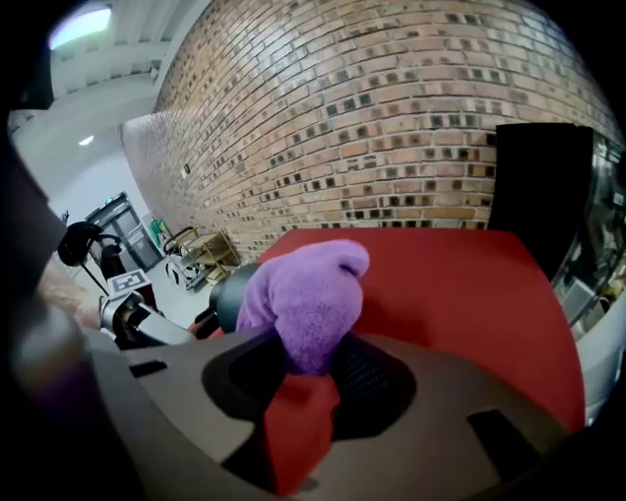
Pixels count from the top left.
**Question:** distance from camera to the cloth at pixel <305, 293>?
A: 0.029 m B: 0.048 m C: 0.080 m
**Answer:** C: 0.080 m

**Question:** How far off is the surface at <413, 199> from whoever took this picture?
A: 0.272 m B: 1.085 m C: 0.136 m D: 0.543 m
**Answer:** D: 0.543 m

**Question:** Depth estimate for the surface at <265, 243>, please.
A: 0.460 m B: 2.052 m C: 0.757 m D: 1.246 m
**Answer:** D: 1.246 m

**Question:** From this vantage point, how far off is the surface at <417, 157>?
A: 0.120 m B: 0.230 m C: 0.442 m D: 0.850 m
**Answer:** C: 0.442 m

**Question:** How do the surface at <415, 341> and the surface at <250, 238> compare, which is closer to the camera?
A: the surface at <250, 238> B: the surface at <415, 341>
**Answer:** B: the surface at <415, 341>

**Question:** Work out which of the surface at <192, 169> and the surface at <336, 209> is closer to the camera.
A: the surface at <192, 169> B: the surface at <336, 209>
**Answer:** B: the surface at <336, 209>

